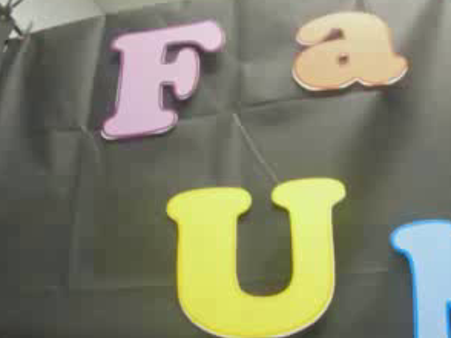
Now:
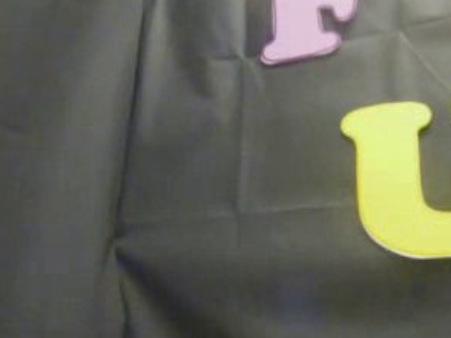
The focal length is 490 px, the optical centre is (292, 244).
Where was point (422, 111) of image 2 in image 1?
[243, 197]
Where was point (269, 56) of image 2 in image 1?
[108, 131]
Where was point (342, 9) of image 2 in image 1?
[183, 87]
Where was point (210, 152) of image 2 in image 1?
[46, 224]
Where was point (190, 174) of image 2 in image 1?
[26, 245]
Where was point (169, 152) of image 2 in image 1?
[8, 222]
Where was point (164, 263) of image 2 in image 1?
[0, 331]
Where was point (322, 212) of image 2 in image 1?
[146, 291]
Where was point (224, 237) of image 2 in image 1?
[54, 309]
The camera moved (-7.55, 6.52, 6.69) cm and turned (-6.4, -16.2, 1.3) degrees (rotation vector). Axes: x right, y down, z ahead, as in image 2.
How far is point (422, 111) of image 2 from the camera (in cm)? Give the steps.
In image 1: (243, 197)
Lens distortion: too large to triangulate
Depth by eye ≈ 87.8 cm
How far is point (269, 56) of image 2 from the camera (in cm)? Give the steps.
In image 1: (108, 131)
Lens distortion: too large to triangulate
Depth by eye ≈ 105.6 cm
